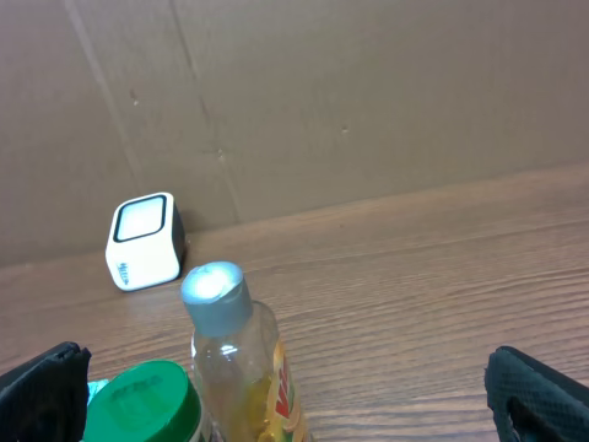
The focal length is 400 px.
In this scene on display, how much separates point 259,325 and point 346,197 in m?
0.450

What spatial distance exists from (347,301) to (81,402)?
341mm

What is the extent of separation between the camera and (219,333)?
18.9cm

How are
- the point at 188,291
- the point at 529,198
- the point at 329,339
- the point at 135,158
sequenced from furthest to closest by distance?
the point at 135,158 → the point at 529,198 → the point at 329,339 → the point at 188,291

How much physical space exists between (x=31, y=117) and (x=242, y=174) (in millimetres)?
337

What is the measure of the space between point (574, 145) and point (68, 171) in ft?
2.563

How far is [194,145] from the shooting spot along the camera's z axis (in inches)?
24.09

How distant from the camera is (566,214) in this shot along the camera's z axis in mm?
465

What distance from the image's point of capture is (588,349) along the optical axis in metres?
0.296

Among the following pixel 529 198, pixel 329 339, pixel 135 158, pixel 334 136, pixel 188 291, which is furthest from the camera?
pixel 135 158

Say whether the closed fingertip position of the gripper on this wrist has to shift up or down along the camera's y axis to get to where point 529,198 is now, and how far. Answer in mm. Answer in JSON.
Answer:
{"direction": "up", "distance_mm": 64}

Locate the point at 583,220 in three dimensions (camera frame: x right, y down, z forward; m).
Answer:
(0.329, -0.001, 0.446)

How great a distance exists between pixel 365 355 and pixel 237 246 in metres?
0.295

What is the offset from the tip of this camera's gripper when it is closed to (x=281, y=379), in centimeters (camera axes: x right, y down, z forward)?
(-0.7, 4.9, 11.4)

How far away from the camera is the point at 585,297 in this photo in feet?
1.123

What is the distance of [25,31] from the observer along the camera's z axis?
21.90 inches

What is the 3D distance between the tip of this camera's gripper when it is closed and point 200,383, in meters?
0.125

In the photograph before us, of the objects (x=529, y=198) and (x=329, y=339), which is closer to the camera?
(x=329, y=339)

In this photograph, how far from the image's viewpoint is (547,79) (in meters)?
0.533

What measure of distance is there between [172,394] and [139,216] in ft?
1.207

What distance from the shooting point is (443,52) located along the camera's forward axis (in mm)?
528

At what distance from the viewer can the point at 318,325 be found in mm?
391

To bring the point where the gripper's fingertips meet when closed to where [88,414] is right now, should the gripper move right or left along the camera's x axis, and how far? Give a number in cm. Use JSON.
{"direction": "left", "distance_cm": 12.5}

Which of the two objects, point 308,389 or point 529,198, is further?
point 529,198

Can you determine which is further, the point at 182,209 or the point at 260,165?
the point at 182,209

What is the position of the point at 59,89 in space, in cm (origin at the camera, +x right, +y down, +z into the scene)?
(-35.0, -19.6, 58.9)

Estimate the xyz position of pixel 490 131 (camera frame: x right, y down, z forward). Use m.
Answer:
(0.283, -0.129, 0.570)
